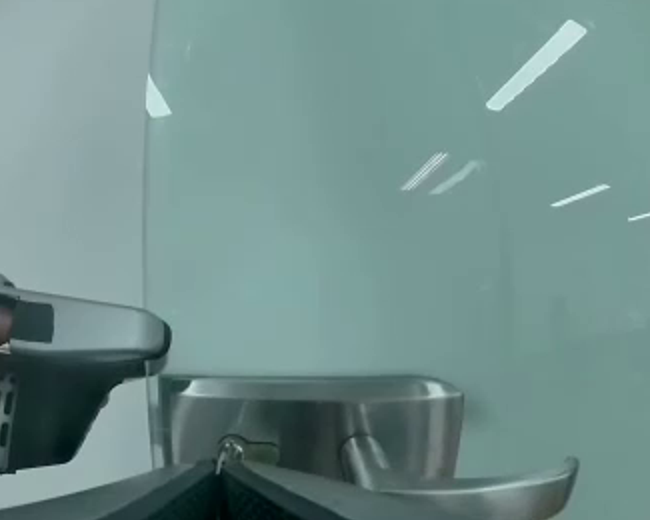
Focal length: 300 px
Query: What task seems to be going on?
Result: The gripper seems to be handling a key at the lock of a glass door.
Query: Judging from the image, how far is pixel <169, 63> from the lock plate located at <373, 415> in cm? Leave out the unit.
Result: 26.4
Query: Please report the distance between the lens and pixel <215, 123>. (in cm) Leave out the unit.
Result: 18.1
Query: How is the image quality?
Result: Slightly soft, with ceiling light reflections
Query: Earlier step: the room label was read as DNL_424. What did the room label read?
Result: DNL_424
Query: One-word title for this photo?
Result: Door
